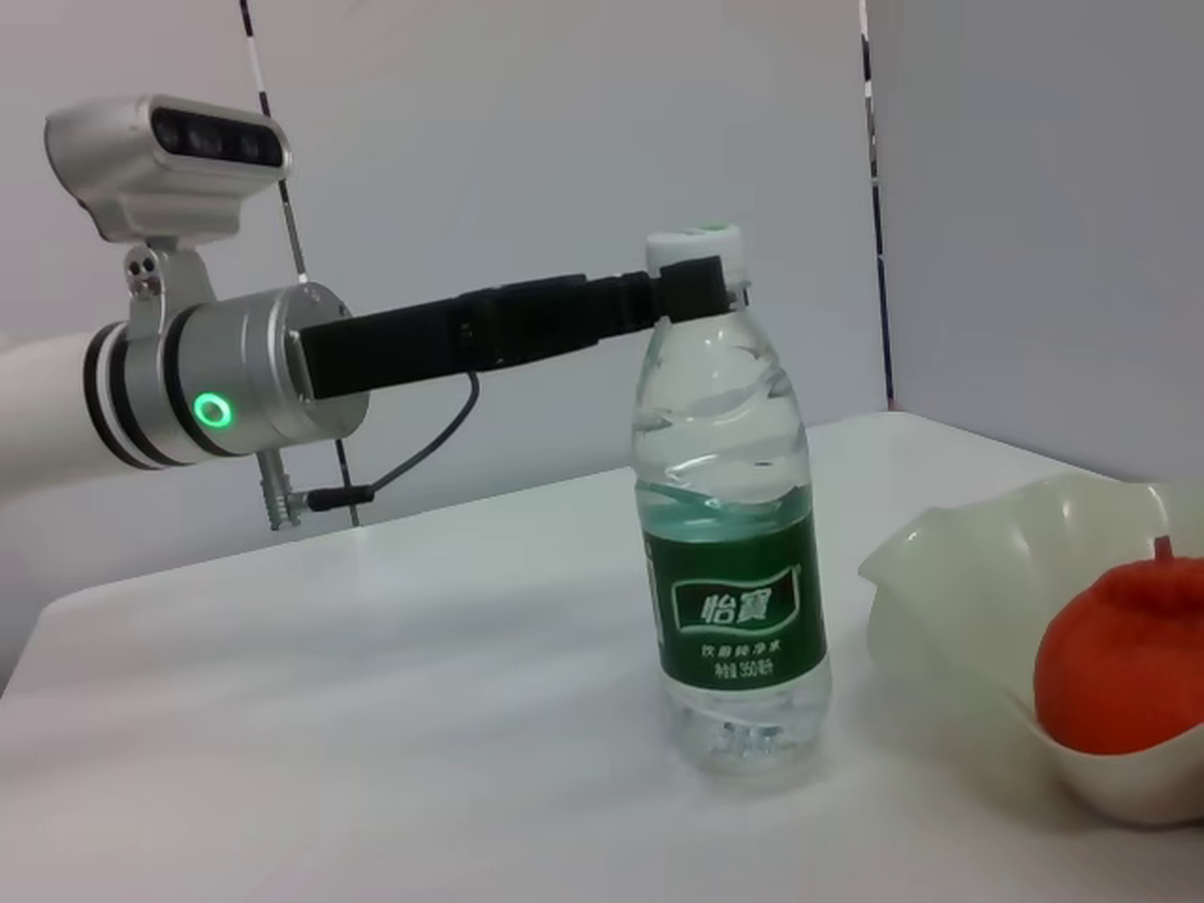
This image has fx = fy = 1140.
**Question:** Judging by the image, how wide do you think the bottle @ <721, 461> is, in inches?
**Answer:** 2.3 inches

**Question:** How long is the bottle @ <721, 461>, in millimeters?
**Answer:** 190 millimeters

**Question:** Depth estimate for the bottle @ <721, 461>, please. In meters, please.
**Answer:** 0.379 meters

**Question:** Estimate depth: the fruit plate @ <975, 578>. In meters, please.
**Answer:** 0.461 meters

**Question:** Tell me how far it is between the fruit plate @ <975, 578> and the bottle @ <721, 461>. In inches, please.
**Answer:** 5.7 inches

